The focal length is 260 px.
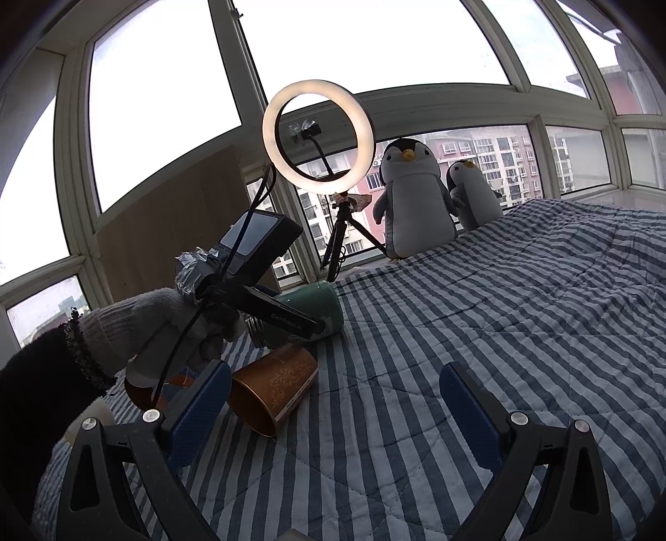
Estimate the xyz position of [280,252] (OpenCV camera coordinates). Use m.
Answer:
(-0.051, -0.035, 0.240)

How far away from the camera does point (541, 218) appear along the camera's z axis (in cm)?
41.6

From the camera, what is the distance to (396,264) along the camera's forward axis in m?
0.526

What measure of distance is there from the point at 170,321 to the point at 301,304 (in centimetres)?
16.8

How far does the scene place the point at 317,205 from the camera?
2.124ft

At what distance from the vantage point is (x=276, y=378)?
0.216 metres

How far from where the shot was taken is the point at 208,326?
8.78 inches

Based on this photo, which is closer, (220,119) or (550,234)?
(550,234)

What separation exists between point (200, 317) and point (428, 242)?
1.614ft

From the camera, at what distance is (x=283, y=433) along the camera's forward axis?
21.0cm

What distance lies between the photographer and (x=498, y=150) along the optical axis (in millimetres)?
618

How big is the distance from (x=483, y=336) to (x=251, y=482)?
0.265 metres

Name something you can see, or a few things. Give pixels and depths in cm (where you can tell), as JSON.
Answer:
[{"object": "glove", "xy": [137, 321], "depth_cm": 17.7}, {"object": "ring light", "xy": [319, 137]}, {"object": "penguin toys", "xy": [412, 200], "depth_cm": 53.9}, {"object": "sleeve", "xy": [38, 375]}]

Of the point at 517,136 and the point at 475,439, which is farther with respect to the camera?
the point at 517,136

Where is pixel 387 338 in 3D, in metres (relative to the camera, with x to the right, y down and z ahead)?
(0.065, 0.060, 0.308)

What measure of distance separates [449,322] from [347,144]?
466mm

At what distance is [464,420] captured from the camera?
79 millimetres
